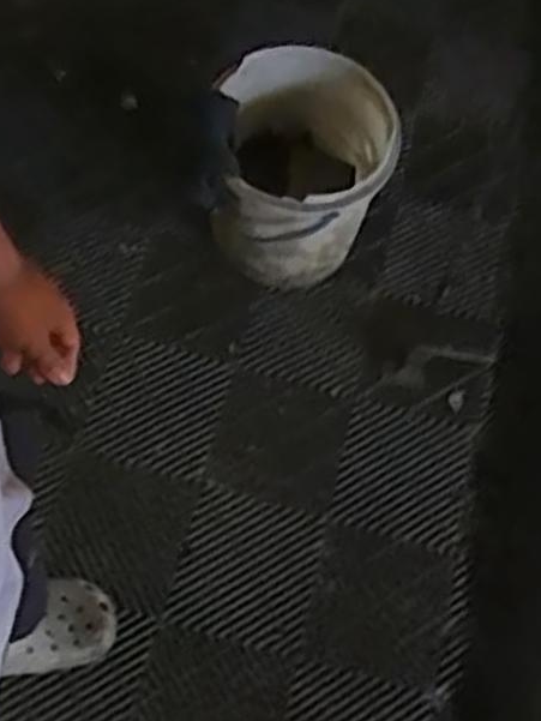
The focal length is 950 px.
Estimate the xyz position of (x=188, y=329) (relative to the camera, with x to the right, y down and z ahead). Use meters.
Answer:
(-0.133, -0.053, 1.567)

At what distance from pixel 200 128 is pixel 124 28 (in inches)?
11.53

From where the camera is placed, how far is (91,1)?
5.864ft

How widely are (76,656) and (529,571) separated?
0.910 meters

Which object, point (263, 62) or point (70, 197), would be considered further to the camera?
point (70, 197)

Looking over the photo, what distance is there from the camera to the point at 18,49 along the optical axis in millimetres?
1774

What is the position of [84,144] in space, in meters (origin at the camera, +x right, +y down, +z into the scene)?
(-0.336, -0.390, 1.688)

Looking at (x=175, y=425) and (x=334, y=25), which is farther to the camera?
(x=334, y=25)

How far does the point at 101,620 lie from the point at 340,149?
0.796 metres

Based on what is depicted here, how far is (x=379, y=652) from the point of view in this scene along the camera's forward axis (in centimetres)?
138.6

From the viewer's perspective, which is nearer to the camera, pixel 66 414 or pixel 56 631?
pixel 56 631

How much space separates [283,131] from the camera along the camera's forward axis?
1587 millimetres

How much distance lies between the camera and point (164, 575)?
1442 millimetres

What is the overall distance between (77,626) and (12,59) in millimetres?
1038

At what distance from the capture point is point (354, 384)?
60.34 inches

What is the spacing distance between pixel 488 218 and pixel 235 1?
2.345 feet

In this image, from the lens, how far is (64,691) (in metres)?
1.371

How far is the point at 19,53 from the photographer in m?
1.769

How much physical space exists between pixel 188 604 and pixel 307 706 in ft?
0.708

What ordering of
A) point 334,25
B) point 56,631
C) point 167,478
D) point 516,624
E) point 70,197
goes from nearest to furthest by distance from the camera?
1. point 516,624
2. point 56,631
3. point 167,478
4. point 70,197
5. point 334,25

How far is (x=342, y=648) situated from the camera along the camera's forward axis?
1.393 meters

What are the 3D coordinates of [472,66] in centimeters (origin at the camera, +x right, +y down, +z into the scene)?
(38.7, -56.4, 176.6)

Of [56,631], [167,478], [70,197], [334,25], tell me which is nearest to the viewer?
[56,631]
